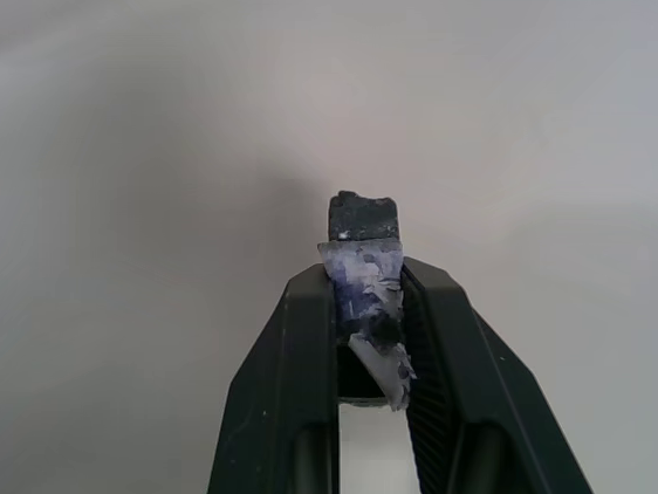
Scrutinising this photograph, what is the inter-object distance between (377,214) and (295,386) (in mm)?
42

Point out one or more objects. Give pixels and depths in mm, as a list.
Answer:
- small dark scrap (363,272): 85 mm

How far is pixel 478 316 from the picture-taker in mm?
73

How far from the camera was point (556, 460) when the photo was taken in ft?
0.189

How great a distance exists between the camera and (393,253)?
0.087 metres

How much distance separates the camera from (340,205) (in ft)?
0.306

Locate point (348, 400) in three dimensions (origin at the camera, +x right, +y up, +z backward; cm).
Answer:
(0.3, -2.7, -8.2)

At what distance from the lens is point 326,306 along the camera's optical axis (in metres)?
0.074

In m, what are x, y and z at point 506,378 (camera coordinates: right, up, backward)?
(0.024, -0.018, -0.064)

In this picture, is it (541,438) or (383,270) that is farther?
(383,270)

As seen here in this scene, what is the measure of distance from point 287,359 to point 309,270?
0.028 m

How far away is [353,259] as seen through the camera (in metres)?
0.086

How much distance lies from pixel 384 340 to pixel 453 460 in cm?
2.3

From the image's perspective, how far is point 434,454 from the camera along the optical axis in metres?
0.067

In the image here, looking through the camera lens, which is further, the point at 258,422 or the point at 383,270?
the point at 383,270

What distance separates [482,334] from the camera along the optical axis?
0.226 feet

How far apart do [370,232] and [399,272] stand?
1.0 cm
